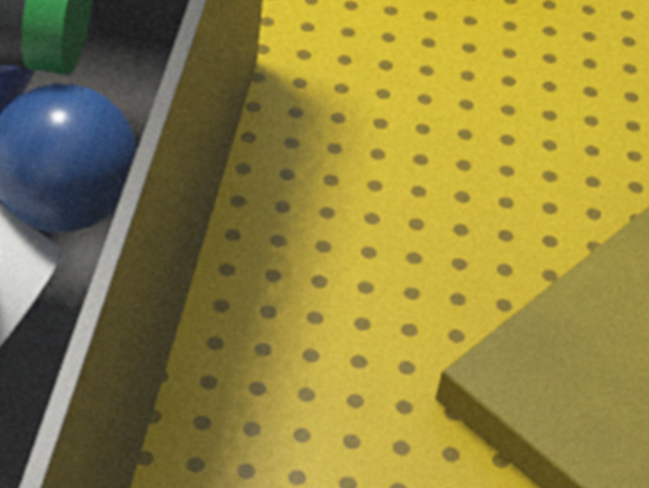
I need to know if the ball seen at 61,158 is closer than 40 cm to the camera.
No.

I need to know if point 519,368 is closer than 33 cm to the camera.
No.

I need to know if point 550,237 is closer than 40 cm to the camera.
No.

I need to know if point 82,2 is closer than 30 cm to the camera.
No.

